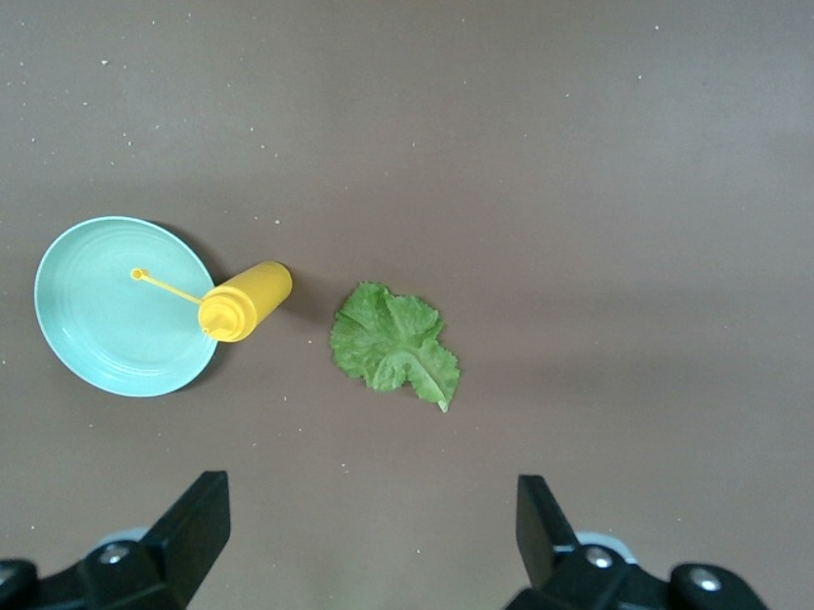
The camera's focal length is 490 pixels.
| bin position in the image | not visible |
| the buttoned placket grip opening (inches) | not in this picture |
